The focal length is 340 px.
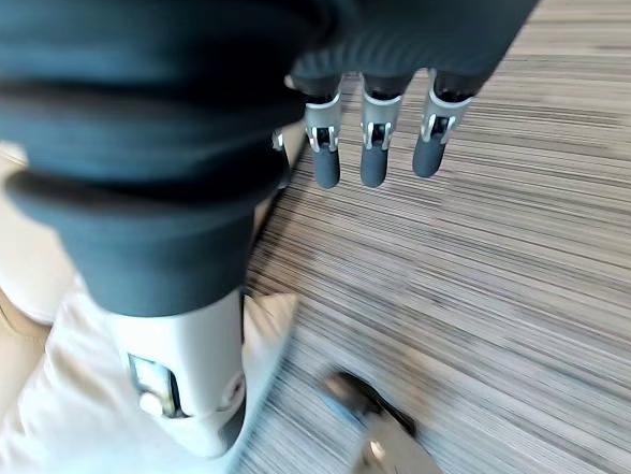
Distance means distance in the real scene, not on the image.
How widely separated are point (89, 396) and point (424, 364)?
51.0 cm

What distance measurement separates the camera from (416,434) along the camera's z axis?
1.798ft

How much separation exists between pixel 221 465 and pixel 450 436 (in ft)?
1.367

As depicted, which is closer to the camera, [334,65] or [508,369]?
[334,65]

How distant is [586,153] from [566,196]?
9.0 centimetres

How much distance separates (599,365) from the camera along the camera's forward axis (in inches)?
19.22

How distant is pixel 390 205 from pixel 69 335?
59.9 cm

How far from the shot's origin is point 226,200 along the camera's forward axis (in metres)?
0.056

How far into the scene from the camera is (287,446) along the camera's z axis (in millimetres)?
624

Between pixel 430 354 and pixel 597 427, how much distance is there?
0.765 feet

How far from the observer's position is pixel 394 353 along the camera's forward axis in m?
0.608

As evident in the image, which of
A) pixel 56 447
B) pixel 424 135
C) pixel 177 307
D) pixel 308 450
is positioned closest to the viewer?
pixel 177 307

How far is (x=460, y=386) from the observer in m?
0.548

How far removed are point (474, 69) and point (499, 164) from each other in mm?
673

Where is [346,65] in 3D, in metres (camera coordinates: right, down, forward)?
(0.007, -0.037, 0.075)

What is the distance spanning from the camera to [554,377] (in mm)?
504

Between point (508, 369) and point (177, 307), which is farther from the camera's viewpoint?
point (508, 369)

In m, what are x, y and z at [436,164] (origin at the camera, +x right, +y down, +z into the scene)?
(0.063, -0.037, 0.179)

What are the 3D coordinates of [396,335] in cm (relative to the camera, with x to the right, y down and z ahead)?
(14.8, 18.1, 61.7)

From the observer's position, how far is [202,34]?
4.1 cm

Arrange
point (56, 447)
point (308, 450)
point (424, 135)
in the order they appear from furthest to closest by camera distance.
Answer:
1. point (308, 450)
2. point (56, 447)
3. point (424, 135)

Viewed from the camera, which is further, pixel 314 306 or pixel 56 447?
pixel 314 306

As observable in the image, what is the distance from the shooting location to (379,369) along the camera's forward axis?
0.608 m
